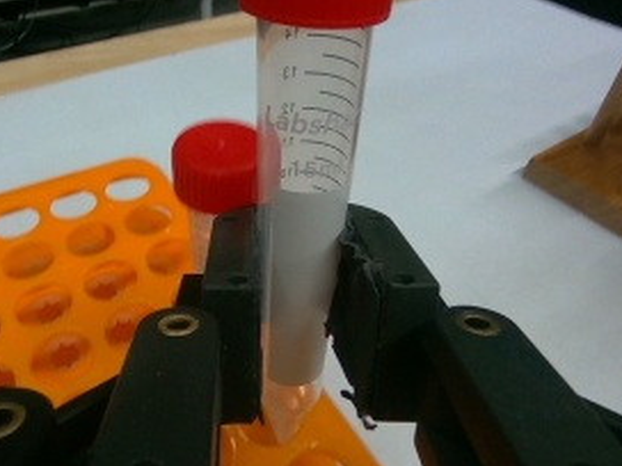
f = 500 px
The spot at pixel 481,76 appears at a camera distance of 414 mm.
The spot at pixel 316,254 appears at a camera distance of 80 mm.
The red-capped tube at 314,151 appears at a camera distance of 69 mm.
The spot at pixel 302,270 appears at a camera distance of 81 mm.
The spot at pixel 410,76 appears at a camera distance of 403 mm.
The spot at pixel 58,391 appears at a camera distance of 130 mm.
